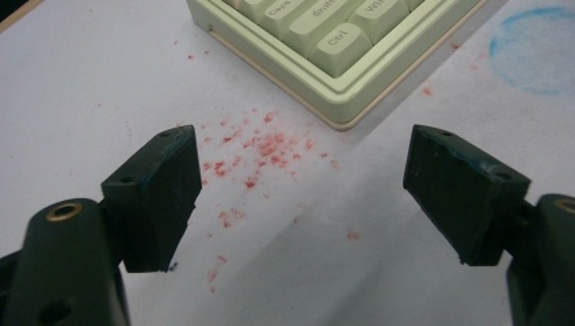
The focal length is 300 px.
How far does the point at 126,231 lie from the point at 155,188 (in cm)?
1.3

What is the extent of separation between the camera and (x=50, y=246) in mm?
59

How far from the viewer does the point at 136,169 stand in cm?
7.8

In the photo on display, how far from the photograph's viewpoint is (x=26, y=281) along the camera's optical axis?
5.2 cm

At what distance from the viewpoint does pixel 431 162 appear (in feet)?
0.322

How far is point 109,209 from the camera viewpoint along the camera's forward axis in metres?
0.073

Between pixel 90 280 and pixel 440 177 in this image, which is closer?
pixel 90 280

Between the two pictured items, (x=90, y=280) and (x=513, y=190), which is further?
(x=513, y=190)

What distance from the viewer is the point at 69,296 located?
0.049 m

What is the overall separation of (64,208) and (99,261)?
0.082 ft

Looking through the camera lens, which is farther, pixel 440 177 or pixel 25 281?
pixel 440 177

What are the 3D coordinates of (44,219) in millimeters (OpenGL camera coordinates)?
(-56, -13, -67)

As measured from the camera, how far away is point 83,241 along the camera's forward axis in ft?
0.200

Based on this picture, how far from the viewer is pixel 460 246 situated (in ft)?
0.284

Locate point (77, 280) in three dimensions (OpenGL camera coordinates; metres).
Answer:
(-0.038, -0.021, -0.052)

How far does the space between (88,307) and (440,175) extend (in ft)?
0.315

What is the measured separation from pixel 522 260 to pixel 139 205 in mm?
96
